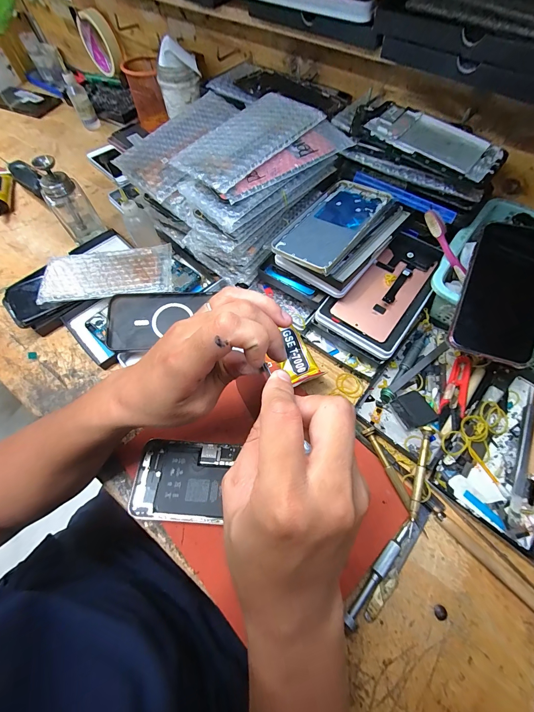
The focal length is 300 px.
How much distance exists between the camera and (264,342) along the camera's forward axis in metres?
0.18

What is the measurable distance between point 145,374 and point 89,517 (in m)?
0.43

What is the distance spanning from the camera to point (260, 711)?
0.16 m

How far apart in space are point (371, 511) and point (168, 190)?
0.42 metres

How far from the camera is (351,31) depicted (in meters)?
0.31

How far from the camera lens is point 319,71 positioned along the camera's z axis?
0.41m

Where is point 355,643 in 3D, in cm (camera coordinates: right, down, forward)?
(7.6, 24.7, 25.8)

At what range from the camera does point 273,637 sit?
0.16 meters

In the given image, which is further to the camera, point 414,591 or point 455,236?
point 455,236

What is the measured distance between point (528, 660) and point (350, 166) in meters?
0.53

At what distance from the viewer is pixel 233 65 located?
46.2 centimetres

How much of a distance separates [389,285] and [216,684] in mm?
504

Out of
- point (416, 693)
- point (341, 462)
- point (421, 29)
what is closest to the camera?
point (341, 462)

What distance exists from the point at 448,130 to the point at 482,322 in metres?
0.25

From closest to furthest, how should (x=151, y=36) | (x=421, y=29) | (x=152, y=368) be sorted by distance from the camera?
(x=152, y=368), (x=421, y=29), (x=151, y=36)

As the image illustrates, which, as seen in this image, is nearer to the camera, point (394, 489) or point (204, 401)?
point (204, 401)

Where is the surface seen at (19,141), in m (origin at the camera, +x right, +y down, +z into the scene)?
(-0.500, -0.433, 0.607)

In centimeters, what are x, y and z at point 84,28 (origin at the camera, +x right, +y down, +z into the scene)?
(-35.2, -63.0, 57.9)

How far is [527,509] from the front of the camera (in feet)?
0.96

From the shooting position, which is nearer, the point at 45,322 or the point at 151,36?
the point at 45,322

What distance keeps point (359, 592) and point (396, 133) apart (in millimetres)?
479

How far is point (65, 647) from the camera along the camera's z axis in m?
0.25

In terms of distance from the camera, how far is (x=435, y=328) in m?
0.39
